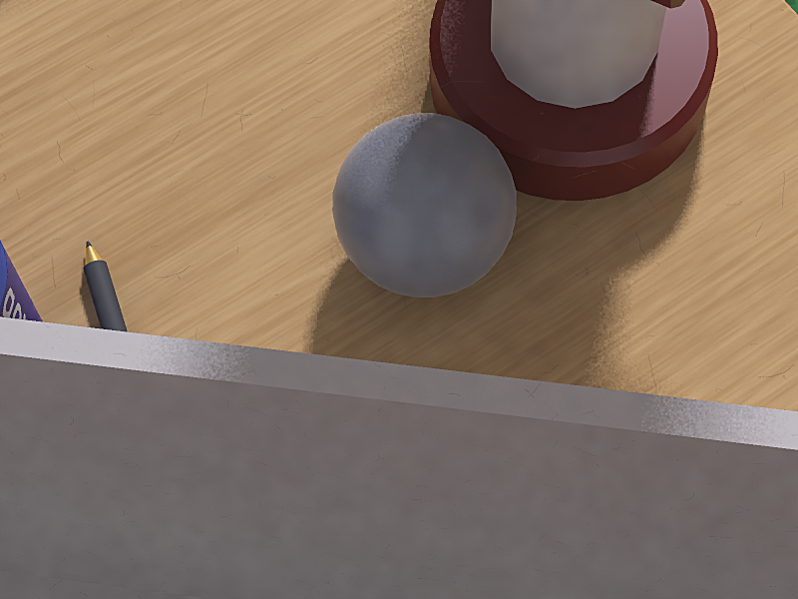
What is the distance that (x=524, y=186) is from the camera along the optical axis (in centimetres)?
68.2

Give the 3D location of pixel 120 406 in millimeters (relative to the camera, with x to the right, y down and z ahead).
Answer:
(-70, 27, 454)

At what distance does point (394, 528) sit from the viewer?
1.701 feet

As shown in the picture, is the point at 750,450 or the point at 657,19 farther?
the point at 657,19

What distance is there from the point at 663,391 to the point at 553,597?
0.121 meters

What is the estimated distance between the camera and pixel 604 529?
0.492 metres

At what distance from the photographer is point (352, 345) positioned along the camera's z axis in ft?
2.190

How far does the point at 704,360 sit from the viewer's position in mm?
661

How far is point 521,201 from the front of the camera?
690mm

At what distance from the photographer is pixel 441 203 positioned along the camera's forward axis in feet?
2.034

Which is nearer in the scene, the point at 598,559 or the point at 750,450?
the point at 750,450

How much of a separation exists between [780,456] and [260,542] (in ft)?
0.620

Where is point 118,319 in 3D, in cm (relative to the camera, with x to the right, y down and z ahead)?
(-10.4, 0.8, 66.5)

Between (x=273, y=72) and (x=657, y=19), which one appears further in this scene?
(x=273, y=72)

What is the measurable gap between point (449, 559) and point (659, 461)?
121mm

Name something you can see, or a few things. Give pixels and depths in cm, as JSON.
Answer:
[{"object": "ball", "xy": [424, 205], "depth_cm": 62.0}]

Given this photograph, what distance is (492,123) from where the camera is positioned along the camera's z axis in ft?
2.179
